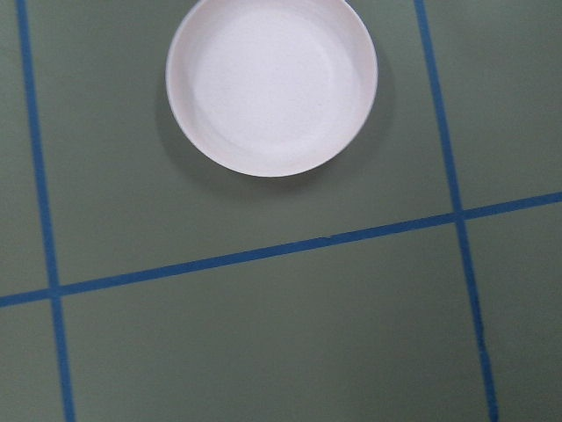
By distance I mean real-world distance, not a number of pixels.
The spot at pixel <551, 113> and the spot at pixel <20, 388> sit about 24.0 in from each other.
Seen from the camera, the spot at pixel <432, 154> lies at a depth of 16.6 in.
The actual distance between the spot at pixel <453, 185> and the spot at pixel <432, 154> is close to 1.5 in.
